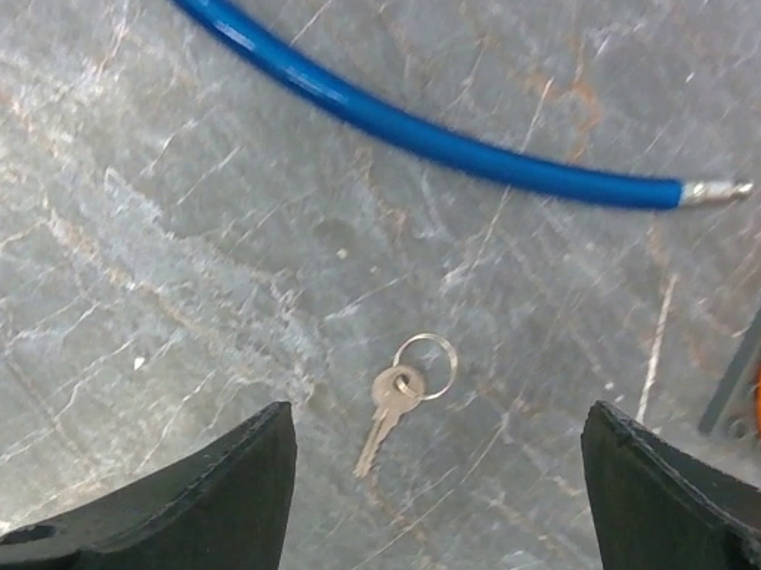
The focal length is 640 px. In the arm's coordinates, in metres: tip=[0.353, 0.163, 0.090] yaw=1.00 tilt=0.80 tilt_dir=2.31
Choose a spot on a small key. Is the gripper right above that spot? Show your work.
Small key: at (395, 402)
Going straight down, the gripper lands at: (381, 362)
Error right in the picture ≈ 0.004 m
Error up in the picture ≈ -0.014 m
Picture right, in the arm's axes = (cos(yaw), sin(yaw)) = (cos(1.00), sin(1.00)) = (0.540, 0.841)
Picture up, in the arm's axes = (-sin(yaw), cos(yaw)) = (-0.841, 0.540)
Move = error right × picture right + error up × picture up = 0.004 × (0.540, 0.841) + (-0.014) × (-0.841, 0.540) = (0.014, -0.004) m
Goal = tip + move = (0.353, 0.163) + (0.014, -0.004) = (0.367, 0.159) m
Distance to move = √(0.014² + (-0.004)²) = 0.015 m
Lined up (within 0.02 m)? 0.015 < 0.02, so yes
